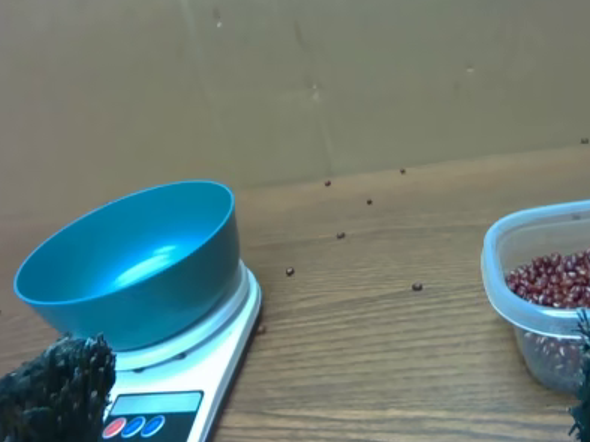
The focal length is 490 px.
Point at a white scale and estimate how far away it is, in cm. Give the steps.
Position in the image: (172, 375)
Edges: (138, 350), (230, 387)
Apparent span = sqrt((230 - 138)^2 + (387 - 350)^2) = 99 px
Physical span: about 7.1 cm
Distance = focal length * physical span / apparent span = 490 * 7.1 / 99 = 35.1 cm
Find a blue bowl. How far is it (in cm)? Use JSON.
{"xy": [137, 300], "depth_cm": 31.2}
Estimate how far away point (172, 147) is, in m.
0.679
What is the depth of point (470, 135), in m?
0.605
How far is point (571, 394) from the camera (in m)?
0.282
